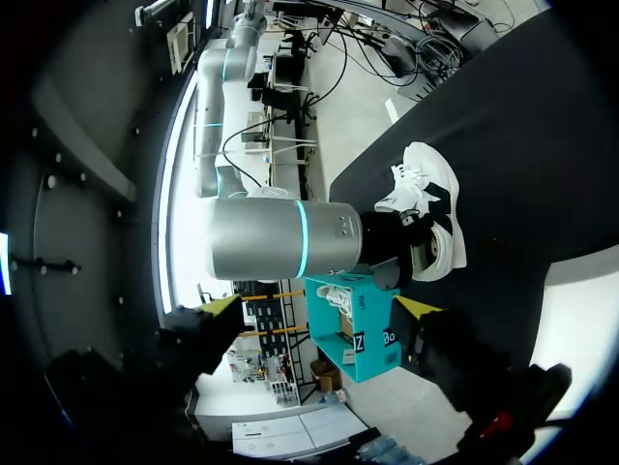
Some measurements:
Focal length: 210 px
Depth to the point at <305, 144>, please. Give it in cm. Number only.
316.4

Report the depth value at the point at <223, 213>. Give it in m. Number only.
0.194

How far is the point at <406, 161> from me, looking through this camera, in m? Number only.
0.381

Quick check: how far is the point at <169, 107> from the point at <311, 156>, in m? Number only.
3.104

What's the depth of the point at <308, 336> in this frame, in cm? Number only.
299.1

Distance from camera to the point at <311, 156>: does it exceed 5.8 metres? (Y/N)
N

